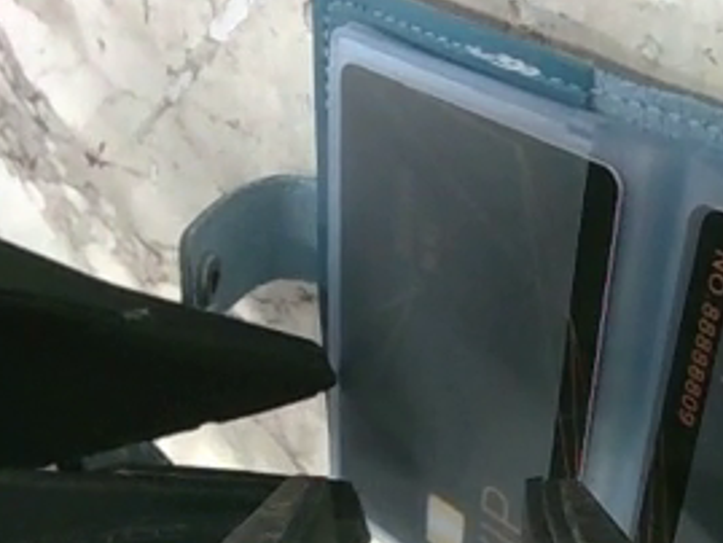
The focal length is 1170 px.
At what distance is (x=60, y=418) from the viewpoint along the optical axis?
19.9 cm

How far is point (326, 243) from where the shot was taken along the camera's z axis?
199 mm

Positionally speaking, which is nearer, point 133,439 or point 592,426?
point 592,426

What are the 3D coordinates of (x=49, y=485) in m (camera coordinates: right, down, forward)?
(-0.042, 0.029, 0.160)

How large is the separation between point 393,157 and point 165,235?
12.3 centimetres

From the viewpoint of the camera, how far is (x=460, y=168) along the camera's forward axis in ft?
0.55

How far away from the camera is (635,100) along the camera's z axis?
14.6 centimetres

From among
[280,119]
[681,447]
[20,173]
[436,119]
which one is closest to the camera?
[681,447]

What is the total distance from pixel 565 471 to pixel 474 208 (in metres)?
0.04

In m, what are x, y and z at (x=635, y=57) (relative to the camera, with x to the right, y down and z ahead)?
(0.036, -0.028, 0.152)

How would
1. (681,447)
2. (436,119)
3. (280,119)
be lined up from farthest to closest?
1. (280,119)
2. (436,119)
3. (681,447)

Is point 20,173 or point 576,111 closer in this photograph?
point 576,111

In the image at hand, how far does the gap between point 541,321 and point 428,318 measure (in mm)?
25

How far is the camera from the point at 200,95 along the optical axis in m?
0.26

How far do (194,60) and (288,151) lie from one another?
0.120ft

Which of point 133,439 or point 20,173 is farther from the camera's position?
point 20,173

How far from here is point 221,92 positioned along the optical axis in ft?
0.81

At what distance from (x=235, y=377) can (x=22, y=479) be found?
0.157 ft

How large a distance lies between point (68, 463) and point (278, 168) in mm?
70

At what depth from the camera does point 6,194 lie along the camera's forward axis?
378 mm

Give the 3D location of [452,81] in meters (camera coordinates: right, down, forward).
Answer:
(0.013, -0.026, 0.165)

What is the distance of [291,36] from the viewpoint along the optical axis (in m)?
0.22

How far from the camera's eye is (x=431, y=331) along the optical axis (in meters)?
0.18
